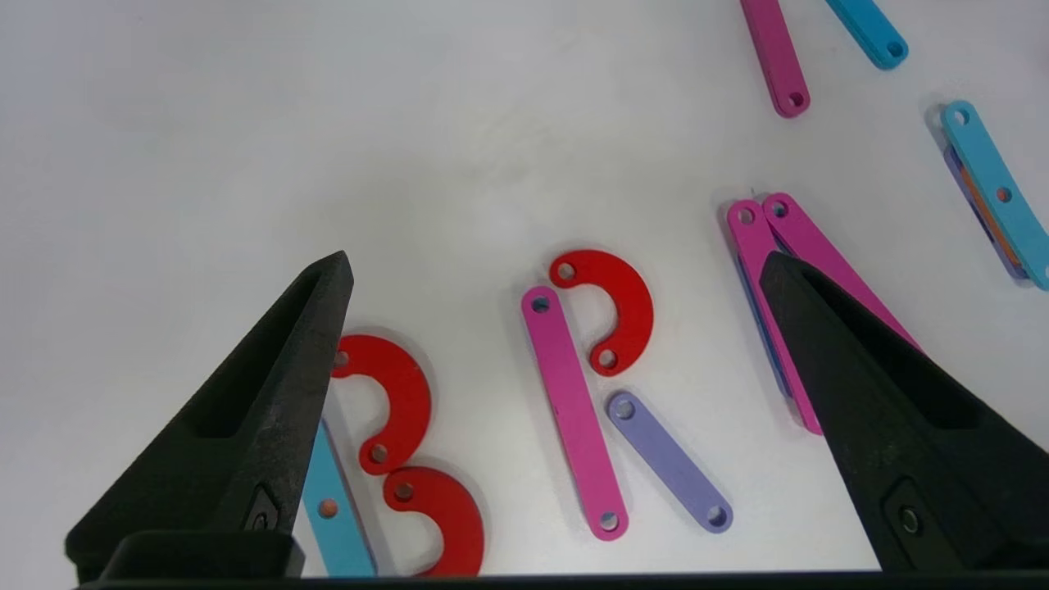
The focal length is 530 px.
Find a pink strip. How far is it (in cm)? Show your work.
Pixel: (541, 304)
Endpoints: (534, 287), (613, 539)
Size in pixels = sqrt((613 - 534)**2 + (539 - 287)**2) = 264 px
Actual size ~ 13.1 cm
Depth = focal length * actual size / size in pixels = 530 * 13.1 / 264 = 26.3 cm
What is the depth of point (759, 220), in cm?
28.3
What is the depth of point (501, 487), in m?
0.27
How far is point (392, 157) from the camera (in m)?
0.29
